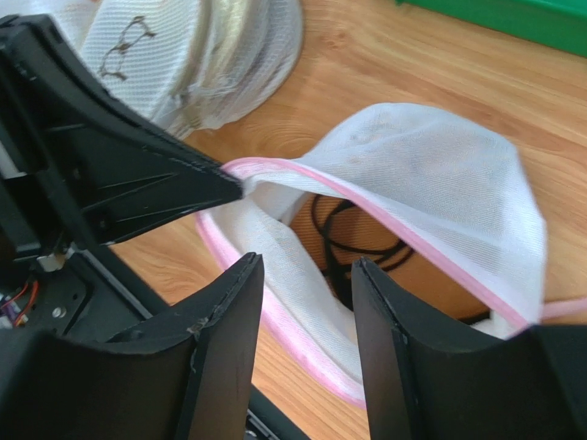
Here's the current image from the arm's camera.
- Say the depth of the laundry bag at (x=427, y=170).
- Its depth is about 23.2 centimetres.
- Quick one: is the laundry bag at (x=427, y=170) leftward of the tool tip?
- no
